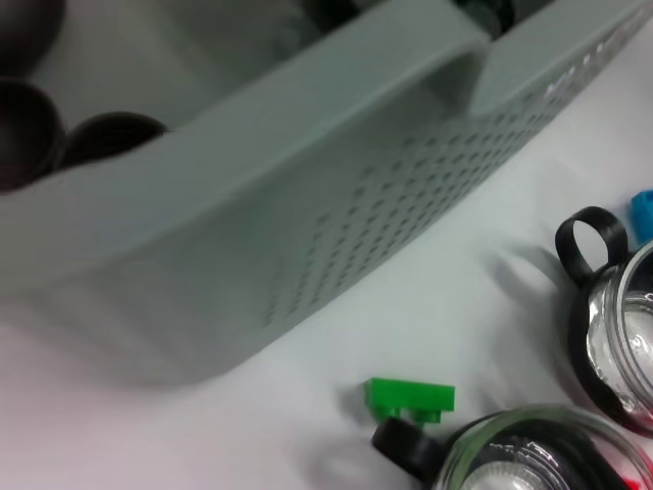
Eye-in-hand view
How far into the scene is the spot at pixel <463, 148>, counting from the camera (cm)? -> ~17.1 centimeters
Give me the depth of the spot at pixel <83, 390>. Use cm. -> ~23.8 centimeters
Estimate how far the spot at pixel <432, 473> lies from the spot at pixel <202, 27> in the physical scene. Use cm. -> ~21.7 centimeters
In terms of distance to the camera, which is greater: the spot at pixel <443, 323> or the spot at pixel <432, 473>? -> The spot at pixel <443, 323>
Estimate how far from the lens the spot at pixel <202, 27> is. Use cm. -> ~29.1 centimeters
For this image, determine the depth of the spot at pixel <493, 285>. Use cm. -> ~26.9 centimeters
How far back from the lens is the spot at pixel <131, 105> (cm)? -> ~27.5 centimeters
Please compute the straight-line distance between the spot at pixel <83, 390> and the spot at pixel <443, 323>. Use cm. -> ~14.5 centimeters
